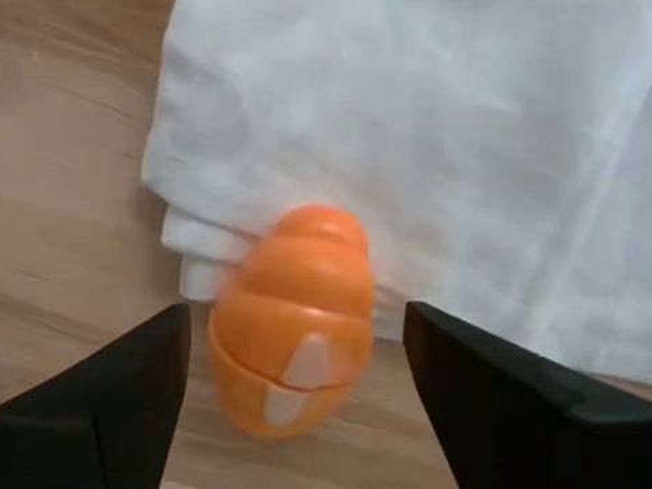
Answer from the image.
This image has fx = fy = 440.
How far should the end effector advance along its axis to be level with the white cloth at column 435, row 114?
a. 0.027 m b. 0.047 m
a
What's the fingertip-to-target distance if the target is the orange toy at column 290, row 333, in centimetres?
0.6 cm
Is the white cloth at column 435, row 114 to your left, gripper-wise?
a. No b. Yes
a
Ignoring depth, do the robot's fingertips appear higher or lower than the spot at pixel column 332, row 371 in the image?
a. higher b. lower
a
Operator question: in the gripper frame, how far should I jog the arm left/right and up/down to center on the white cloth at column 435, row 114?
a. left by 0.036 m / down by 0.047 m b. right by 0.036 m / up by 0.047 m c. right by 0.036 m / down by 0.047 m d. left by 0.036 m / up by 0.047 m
b
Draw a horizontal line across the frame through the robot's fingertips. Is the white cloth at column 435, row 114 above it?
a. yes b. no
a
